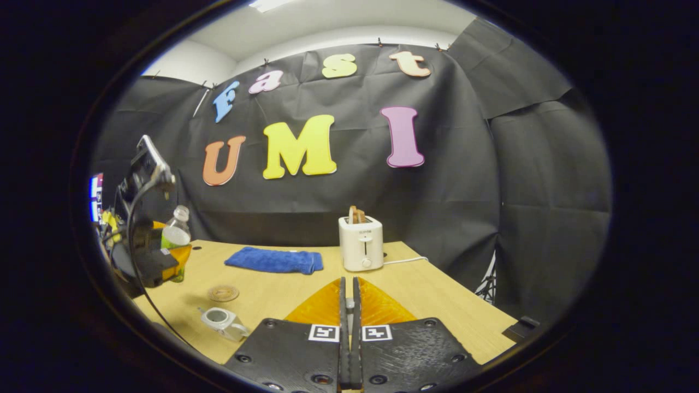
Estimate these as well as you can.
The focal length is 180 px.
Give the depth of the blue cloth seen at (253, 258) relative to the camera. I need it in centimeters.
61.3 cm.
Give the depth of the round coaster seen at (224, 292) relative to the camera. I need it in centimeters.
35.5 cm.
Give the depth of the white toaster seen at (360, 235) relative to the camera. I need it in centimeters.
50.7 cm.
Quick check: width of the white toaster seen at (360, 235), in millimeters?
127 mm.
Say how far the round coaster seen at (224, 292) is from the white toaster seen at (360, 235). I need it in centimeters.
43.6 cm.
